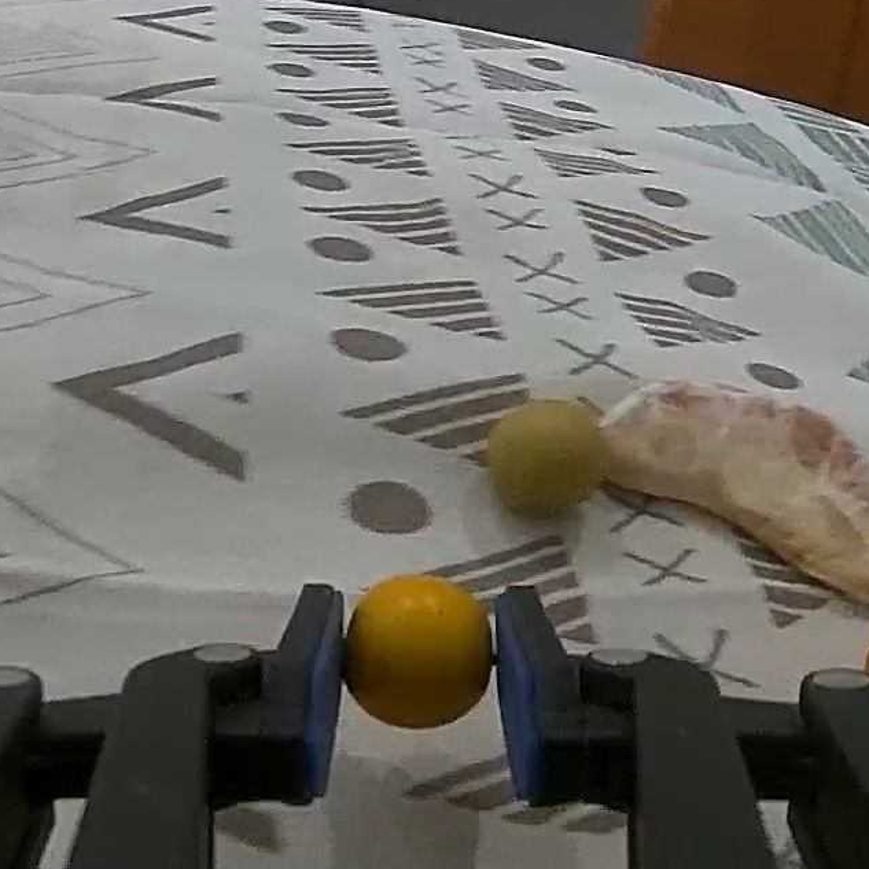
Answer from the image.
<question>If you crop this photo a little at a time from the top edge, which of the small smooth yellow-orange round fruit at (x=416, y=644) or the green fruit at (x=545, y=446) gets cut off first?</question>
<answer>the green fruit</answer>
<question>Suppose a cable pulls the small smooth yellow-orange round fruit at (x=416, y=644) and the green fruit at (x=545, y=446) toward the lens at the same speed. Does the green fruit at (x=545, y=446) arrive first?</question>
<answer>no</answer>
